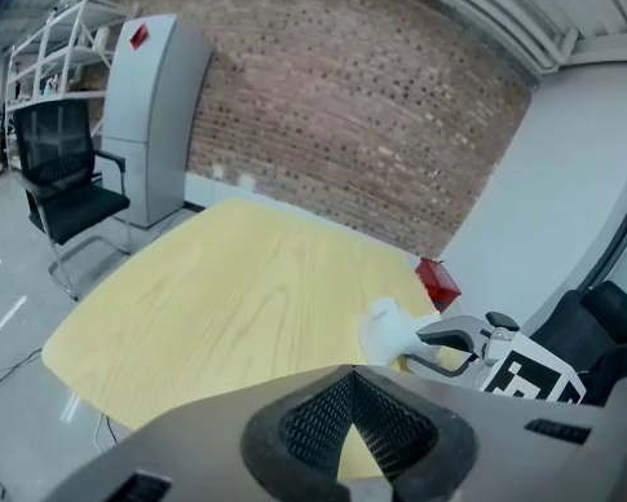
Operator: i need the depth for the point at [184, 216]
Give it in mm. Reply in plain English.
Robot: That's 1640 millimeters.
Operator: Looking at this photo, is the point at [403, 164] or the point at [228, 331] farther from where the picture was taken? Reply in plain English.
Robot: Probably the point at [403, 164].
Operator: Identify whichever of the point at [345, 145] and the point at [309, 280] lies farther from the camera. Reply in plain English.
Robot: The point at [345, 145], I'd say.
